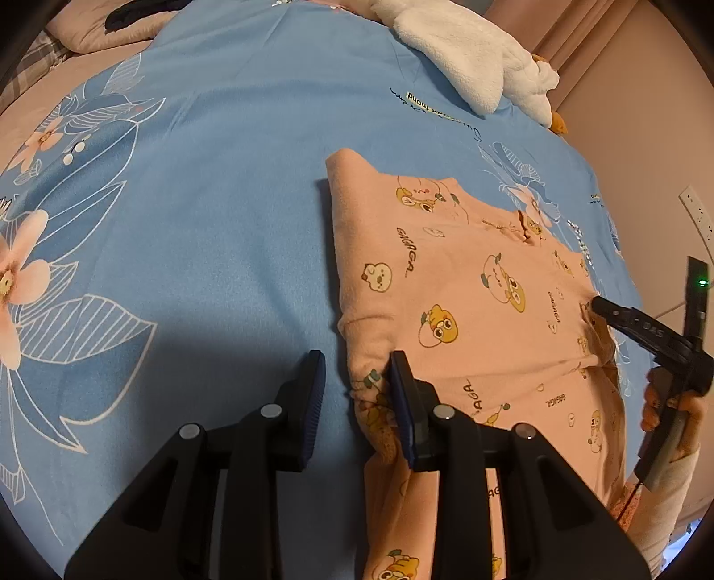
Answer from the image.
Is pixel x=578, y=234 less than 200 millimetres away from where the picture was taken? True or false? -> False
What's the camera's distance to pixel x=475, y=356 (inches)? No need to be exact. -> Approximately 5 inches
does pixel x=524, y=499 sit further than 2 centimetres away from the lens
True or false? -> True
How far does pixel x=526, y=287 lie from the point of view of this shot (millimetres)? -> Approximately 190 millimetres
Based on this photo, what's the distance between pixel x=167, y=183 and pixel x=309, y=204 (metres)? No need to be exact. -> Approximately 0.09 metres
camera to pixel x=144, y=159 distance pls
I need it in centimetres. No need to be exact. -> Approximately 12 centimetres
